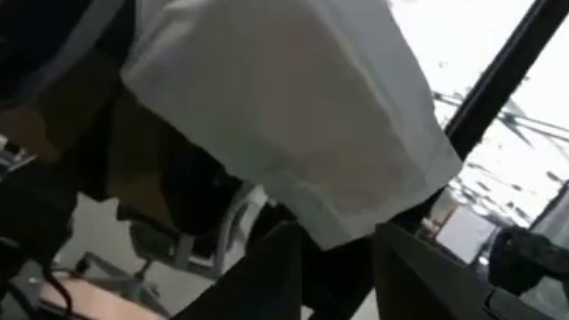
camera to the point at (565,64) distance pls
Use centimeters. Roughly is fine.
Around 346 centimeters.
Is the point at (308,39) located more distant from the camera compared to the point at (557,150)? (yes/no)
No.
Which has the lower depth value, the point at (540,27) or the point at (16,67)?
The point at (16,67).
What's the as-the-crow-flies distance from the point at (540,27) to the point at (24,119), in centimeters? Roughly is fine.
Around 63 centimeters.
